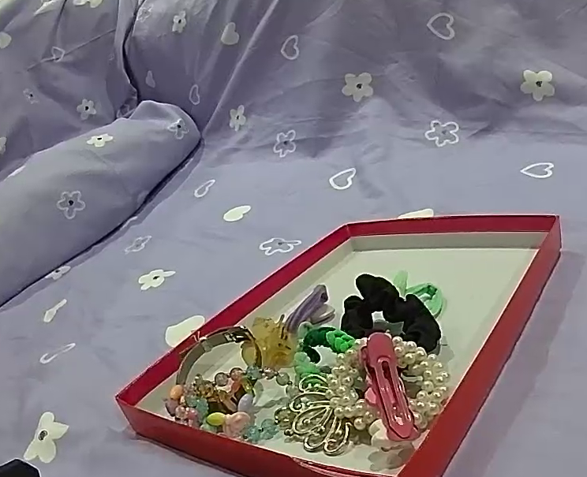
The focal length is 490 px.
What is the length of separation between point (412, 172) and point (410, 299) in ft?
0.984

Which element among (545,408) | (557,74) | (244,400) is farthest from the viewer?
(557,74)

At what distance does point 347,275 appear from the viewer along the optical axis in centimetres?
42.2

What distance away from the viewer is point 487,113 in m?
0.561

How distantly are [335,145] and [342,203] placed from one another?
0.128m

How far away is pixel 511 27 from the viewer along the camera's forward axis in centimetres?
54.2

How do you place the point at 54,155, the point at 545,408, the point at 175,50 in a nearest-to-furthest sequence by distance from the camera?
the point at 545,408 → the point at 54,155 → the point at 175,50

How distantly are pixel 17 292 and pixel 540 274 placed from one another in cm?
65.4

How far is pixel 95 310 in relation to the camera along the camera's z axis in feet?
1.640

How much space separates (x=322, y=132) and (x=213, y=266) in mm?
278

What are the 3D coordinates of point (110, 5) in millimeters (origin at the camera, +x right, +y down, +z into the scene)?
(-401, -535, 933)

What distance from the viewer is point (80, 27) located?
913 mm

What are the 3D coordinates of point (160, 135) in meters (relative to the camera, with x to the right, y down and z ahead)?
(-0.233, -0.190, 0.829)

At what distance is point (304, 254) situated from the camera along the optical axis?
1.436ft

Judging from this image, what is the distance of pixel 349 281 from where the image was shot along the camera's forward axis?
0.409m

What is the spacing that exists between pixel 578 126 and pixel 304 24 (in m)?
0.408

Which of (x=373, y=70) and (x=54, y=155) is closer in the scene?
(x=373, y=70)

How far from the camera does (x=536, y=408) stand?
0.653 feet

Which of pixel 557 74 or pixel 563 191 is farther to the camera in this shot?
pixel 557 74

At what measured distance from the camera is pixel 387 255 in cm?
43.8

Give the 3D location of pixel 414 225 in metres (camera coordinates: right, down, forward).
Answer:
(0.109, -0.014, 0.434)

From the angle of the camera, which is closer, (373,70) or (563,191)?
(563,191)

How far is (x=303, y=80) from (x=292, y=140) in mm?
95
